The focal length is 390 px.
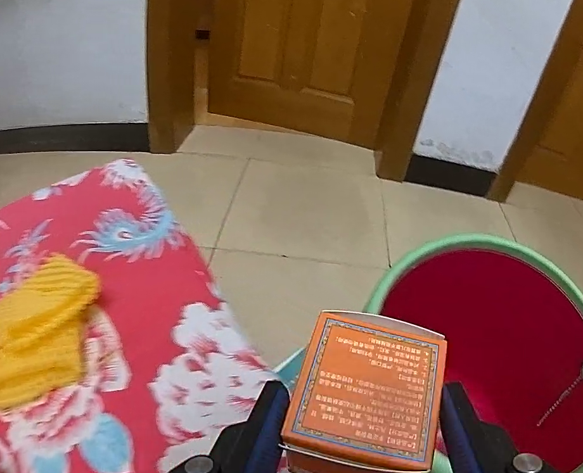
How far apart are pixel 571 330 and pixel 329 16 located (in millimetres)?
1365

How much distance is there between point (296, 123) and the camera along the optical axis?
1614mm

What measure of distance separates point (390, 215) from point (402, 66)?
534 millimetres

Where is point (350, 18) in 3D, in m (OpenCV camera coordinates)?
(0.176, -0.814, 1.276)

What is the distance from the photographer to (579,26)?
2.936ft

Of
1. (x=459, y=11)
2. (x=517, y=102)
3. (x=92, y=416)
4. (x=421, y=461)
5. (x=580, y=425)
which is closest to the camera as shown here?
(x=421, y=461)

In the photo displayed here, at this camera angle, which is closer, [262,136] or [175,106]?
[175,106]

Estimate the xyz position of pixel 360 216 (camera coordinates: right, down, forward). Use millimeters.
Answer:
(221, -66, 1240)

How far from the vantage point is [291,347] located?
86.5 cm

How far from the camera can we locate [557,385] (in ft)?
1.04

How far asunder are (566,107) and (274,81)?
48.08 inches

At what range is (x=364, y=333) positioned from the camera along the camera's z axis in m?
0.12

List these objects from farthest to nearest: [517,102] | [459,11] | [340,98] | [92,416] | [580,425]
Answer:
[340,98]
[517,102]
[459,11]
[580,425]
[92,416]

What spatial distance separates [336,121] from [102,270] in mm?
1406

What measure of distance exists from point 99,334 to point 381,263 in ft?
3.07

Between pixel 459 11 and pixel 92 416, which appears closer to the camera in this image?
pixel 92 416

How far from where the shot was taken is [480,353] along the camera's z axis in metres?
0.42

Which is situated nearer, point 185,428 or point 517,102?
point 185,428

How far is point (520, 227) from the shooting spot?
1.29 metres

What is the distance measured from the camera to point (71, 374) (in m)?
0.20

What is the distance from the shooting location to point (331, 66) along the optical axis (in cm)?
142.3

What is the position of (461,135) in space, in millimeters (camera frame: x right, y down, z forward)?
(582, -378, 1265)

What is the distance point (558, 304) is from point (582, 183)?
5.340ft
